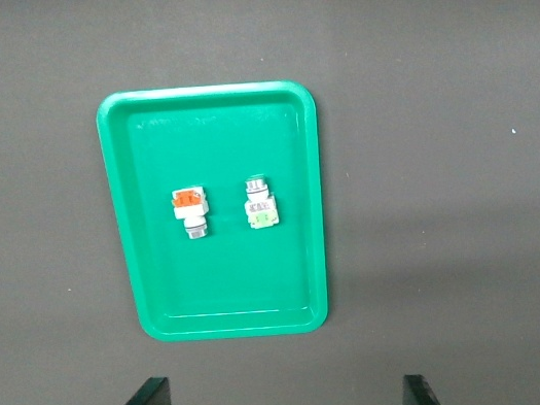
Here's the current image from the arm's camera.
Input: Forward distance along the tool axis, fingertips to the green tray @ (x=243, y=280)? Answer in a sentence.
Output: Only counting the approach direction, the green tray @ (x=243, y=280) is forward of the fingertip plane by 0.404m.
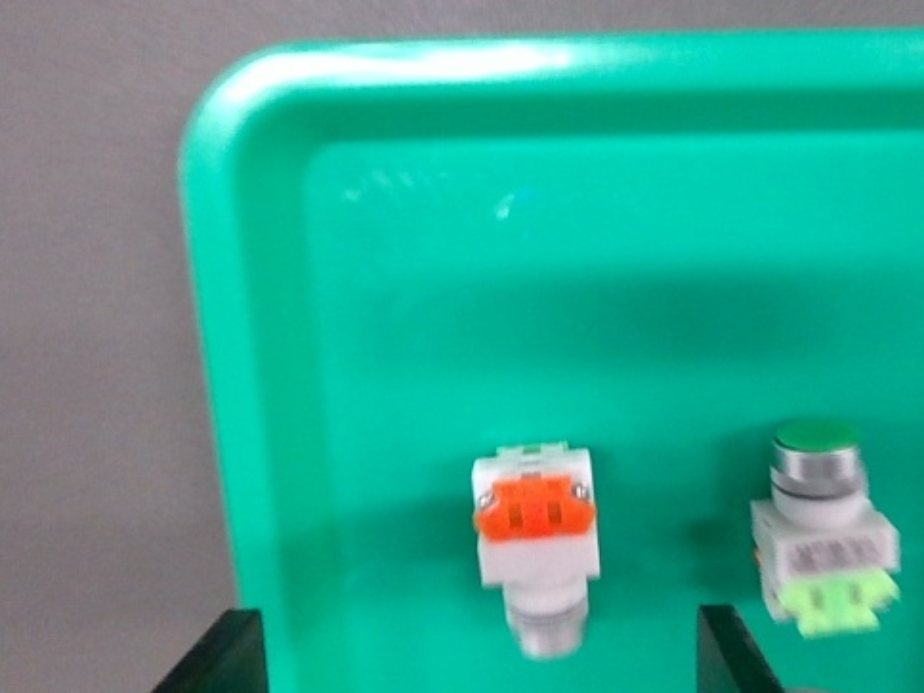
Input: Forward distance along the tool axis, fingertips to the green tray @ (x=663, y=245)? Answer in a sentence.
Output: Only counting the approach direction, the green tray @ (x=663, y=245) is forward of the fingertip plane by 0.073m.
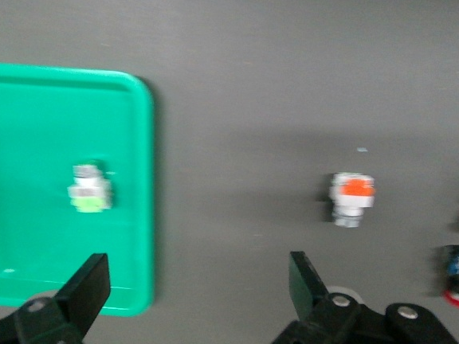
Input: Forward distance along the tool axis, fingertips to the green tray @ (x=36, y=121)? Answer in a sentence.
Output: Only counting the approach direction, the green tray @ (x=36, y=121) is forward of the fingertip plane by 0.232m.
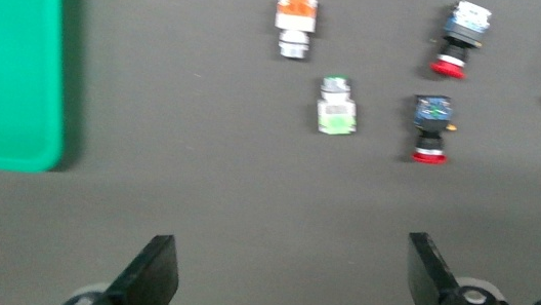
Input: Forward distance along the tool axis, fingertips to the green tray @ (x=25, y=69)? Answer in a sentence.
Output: Only counting the approach direction, the green tray @ (x=25, y=69) is forward of the fingertip plane by 0.291m.
